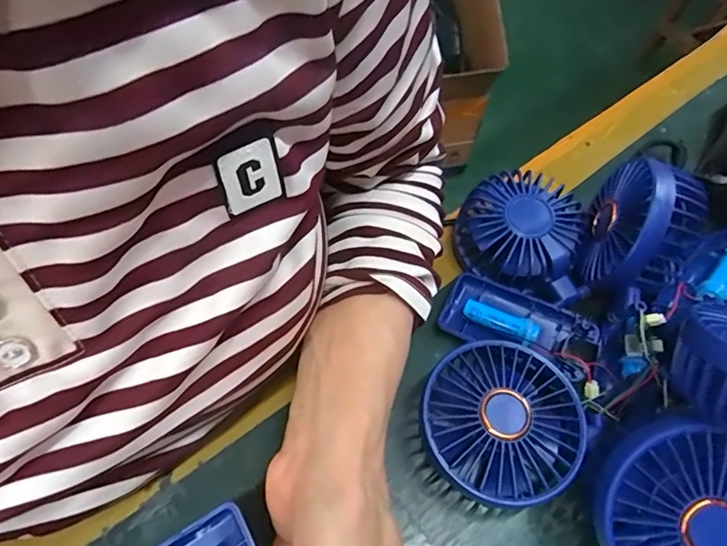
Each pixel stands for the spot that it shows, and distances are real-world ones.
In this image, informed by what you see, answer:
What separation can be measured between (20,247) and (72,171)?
3.4 cm

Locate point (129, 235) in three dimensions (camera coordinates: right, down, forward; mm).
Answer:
(-76, -12, 159)

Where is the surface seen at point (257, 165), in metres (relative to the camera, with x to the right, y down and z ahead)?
(-0.038, -0.038, 0.174)

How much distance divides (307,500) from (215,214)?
0.115 meters

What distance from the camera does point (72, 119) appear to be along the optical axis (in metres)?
0.126

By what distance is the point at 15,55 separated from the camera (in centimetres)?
11.7

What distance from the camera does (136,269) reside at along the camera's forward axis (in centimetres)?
17.0

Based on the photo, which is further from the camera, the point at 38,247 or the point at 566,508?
the point at 566,508

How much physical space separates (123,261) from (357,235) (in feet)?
0.454

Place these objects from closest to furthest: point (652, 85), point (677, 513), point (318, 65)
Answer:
point (318, 65) < point (677, 513) < point (652, 85)

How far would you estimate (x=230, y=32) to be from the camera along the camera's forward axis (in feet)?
0.463

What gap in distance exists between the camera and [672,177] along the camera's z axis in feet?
0.944

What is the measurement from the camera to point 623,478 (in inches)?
8.51

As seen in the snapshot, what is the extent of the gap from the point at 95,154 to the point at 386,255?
6.38 inches

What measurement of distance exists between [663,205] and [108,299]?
29.3cm

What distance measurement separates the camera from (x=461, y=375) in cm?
27.1

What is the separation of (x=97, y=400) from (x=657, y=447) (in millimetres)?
237

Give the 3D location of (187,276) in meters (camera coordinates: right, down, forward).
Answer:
(-0.066, 0.001, 0.181)

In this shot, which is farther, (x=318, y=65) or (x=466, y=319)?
(x=466, y=319)

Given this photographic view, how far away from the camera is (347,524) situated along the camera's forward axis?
181 millimetres

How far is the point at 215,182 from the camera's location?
0.168 metres

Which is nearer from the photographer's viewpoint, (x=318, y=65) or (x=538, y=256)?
(x=318, y=65)

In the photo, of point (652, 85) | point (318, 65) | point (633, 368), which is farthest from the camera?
point (652, 85)
